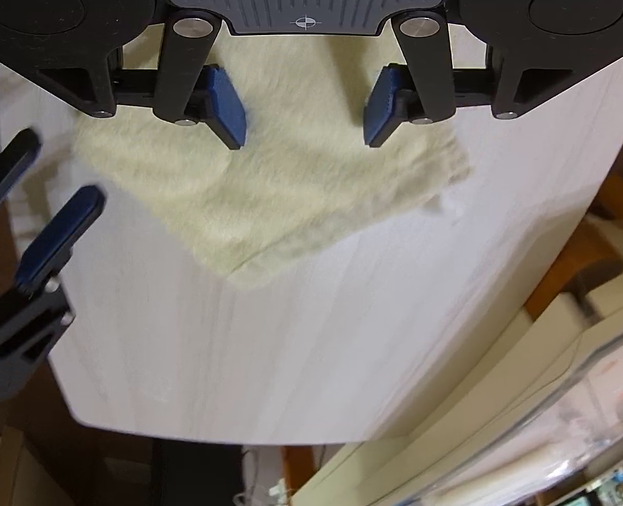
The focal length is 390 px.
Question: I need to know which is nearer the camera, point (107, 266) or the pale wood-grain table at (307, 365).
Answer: Point (107, 266)

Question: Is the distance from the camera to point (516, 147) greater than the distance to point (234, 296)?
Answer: No

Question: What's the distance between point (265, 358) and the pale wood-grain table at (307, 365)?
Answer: 3.6 cm

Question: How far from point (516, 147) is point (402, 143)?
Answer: 8.5 cm

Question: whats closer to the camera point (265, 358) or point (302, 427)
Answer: Point (265, 358)

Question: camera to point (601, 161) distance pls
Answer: 21.0 cm

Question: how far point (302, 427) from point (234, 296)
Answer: 21.1 cm

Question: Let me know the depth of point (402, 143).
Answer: 16.6 cm

